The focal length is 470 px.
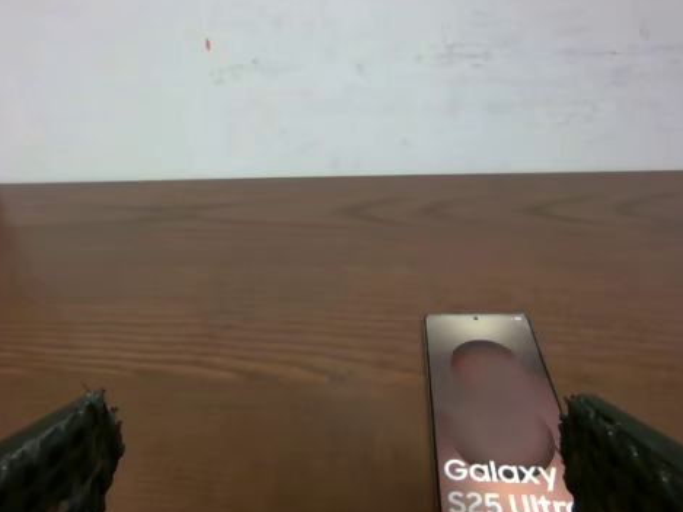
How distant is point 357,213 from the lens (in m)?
0.524

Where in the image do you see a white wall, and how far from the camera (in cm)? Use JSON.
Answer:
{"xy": [354, 82], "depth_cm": 55.4}

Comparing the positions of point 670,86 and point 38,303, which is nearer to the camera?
point 38,303

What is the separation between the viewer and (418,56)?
0.536 meters

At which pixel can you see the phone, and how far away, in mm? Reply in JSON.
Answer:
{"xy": [497, 409], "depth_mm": 283}

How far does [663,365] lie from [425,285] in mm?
174

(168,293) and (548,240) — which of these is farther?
(548,240)

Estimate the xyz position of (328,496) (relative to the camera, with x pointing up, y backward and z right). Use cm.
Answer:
(-12.8, -25.0, -0.7)

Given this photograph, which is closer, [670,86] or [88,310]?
[88,310]

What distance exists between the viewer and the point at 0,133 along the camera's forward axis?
610 millimetres

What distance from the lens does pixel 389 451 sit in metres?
0.272

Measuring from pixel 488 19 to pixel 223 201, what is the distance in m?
0.360

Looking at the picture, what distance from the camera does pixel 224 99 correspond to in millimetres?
572

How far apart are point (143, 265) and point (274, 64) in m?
0.276

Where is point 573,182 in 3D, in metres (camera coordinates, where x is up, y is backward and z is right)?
(0.088, -0.572, 0.277)

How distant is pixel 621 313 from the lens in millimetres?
366

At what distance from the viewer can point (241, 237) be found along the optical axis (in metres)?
0.491

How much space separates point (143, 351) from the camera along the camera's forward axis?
1.147 ft

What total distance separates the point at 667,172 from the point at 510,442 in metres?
0.489
